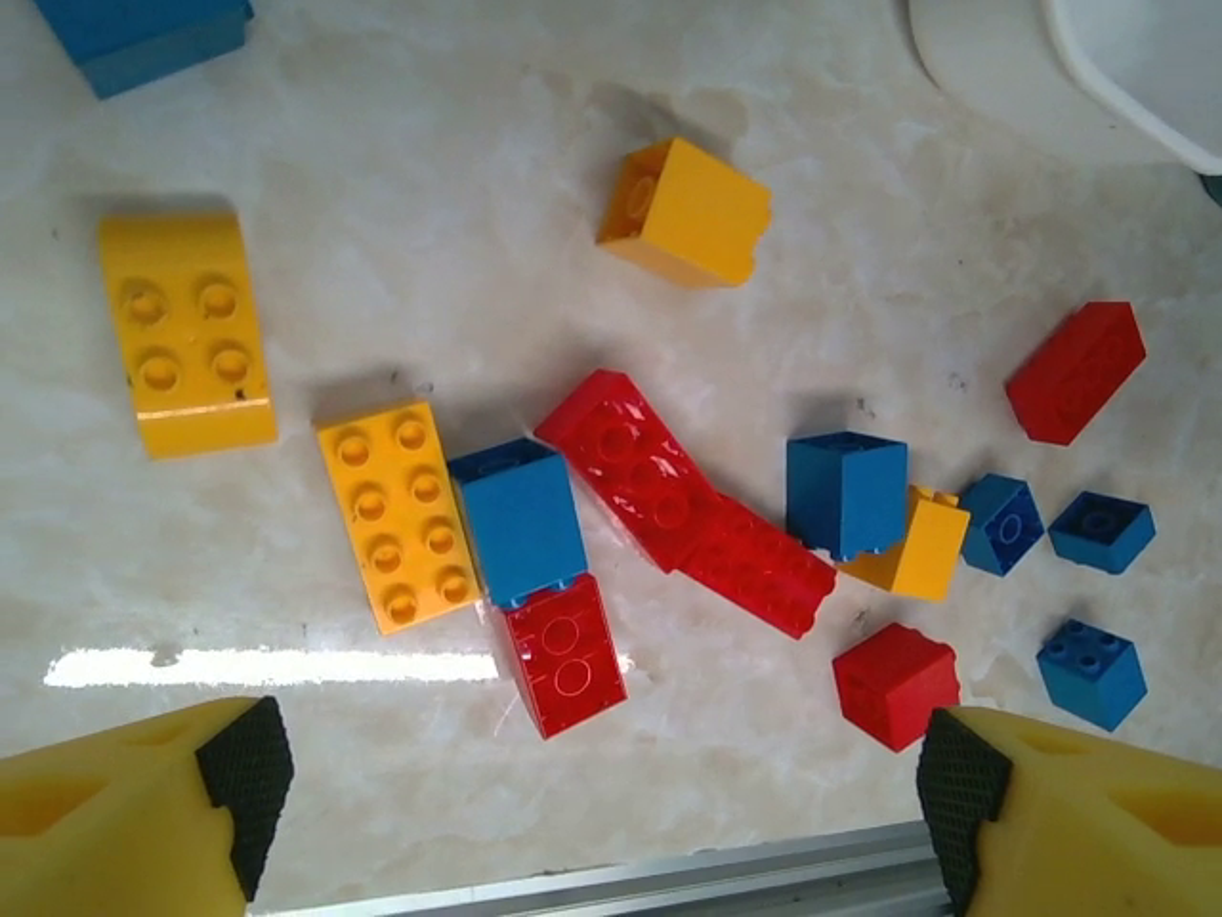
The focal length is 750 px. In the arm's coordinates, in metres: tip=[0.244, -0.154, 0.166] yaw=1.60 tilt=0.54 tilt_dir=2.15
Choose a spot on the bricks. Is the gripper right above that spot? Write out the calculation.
Bricks: at (569, 656)
Going straight down, the gripper lands at: (385, 508)
Offset right in the picture ≈ 0.054 m
Offset up in the picture ≈ -0.054 m
Picture right, in the arm's axes = (cos(yaw), sin(yaw)) = (cos(1.60), sin(1.60)) = (-0.029, 1.000)
Picture up, in the arm's axes = (-sin(yaw), cos(yaw)) = (-1.000, -0.029)
Move = offset right * picture right + offset up * picture up = 0.054 * (-0.029, 1.000) + (-0.054) * (-1.000, -0.029) = (0.052, 0.056) m
Target = tip + move = (0.244, -0.154) + (0.052, 0.056) = (0.296, -0.098) m
Length of the move = sqrt(0.052^2 + 0.056^2) = 0.076 m
Lined up (within 0.02 m)? 0.076 >= 0.02, so no
